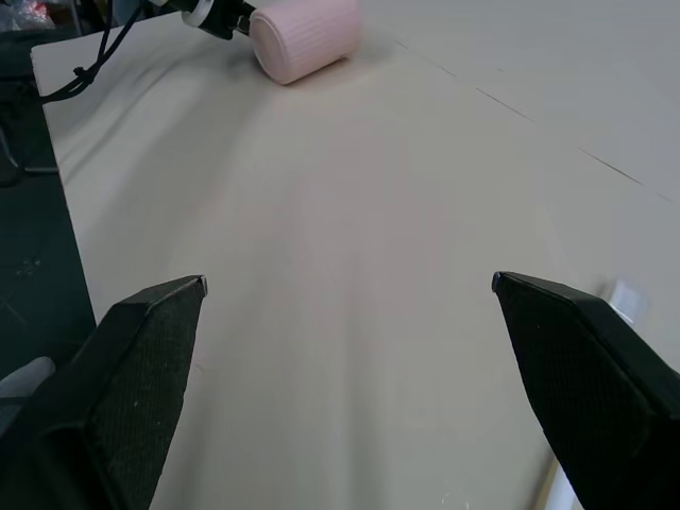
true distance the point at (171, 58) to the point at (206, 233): 0.288 m
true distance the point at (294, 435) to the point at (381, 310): 0.085 m
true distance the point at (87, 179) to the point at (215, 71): 0.188 m
